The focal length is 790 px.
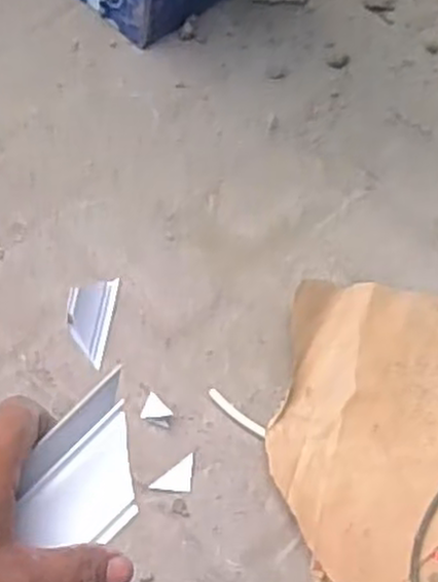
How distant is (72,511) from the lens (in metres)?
0.36

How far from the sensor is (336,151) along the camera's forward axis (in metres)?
0.96

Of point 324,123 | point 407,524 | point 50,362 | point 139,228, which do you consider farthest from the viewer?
point 324,123

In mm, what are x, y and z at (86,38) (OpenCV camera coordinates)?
(-161, -300, 1000)

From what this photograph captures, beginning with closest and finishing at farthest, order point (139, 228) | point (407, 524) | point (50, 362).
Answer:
1. point (407, 524)
2. point (50, 362)
3. point (139, 228)

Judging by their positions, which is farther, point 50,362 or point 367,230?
point 367,230

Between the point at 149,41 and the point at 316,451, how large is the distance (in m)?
0.56

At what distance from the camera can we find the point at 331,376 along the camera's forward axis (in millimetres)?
763

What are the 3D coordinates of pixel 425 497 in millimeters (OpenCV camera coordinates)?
(192, 193, 730)

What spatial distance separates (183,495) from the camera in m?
0.73

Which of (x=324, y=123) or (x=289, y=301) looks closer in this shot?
(x=289, y=301)

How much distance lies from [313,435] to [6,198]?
43.4cm

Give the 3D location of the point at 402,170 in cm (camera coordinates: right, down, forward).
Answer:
(20.8, -13.3, 95.3)

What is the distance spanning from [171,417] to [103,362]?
0.09 m

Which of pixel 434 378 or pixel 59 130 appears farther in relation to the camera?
pixel 59 130

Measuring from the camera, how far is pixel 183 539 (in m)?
0.71

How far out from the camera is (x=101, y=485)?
373 mm

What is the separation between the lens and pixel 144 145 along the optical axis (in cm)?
94.5

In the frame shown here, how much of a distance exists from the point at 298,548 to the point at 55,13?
69.5 centimetres

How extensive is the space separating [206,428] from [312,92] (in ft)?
1.49

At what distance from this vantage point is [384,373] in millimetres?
769

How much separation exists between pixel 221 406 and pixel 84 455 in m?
0.40

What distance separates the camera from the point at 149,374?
2.575ft
